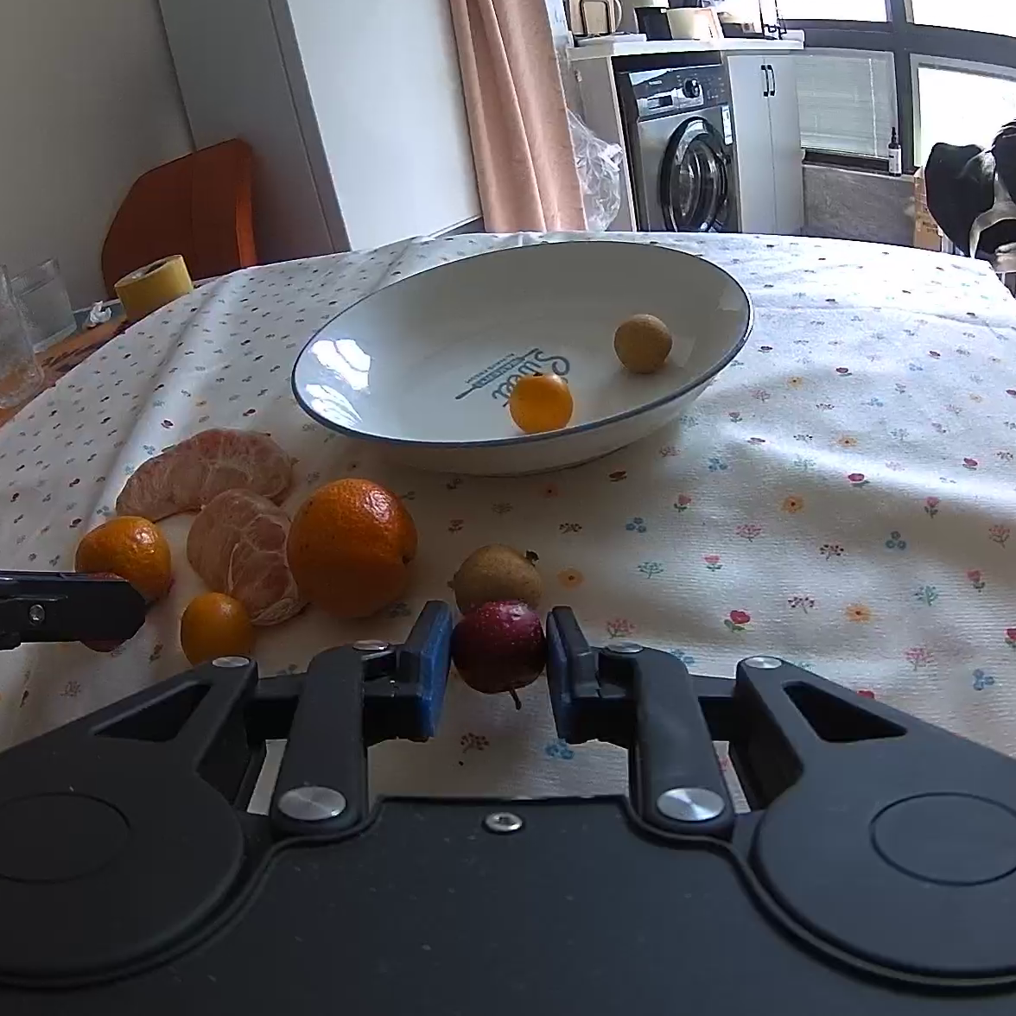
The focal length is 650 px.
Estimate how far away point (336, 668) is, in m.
0.088
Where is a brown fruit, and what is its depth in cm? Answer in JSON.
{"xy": [498, 576], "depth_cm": 17.9}
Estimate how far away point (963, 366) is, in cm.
25.3
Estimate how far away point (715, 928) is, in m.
0.039
